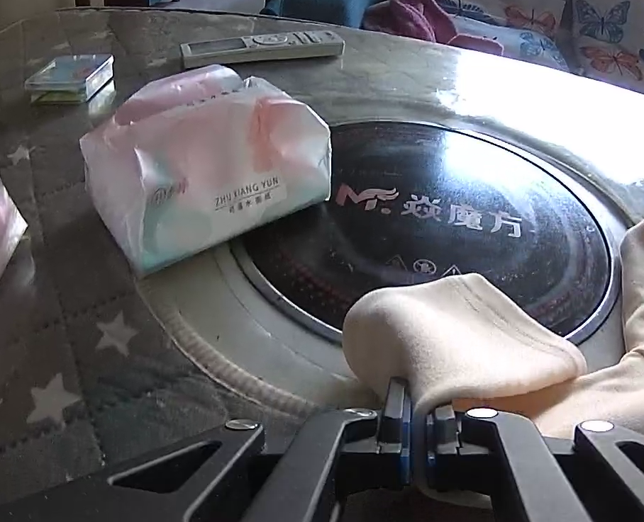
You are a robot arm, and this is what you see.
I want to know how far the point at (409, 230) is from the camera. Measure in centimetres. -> 29.6
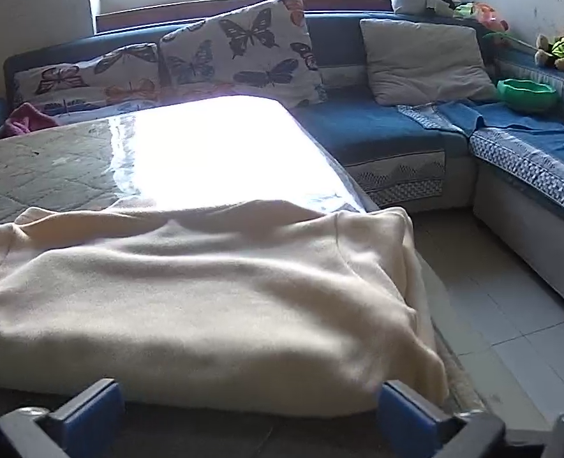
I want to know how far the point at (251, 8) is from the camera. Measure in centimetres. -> 179.1
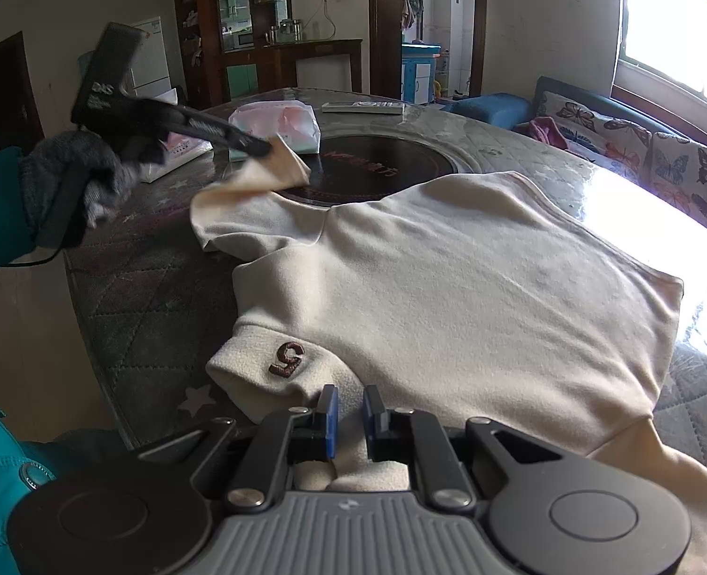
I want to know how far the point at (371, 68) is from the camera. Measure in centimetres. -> 222.9
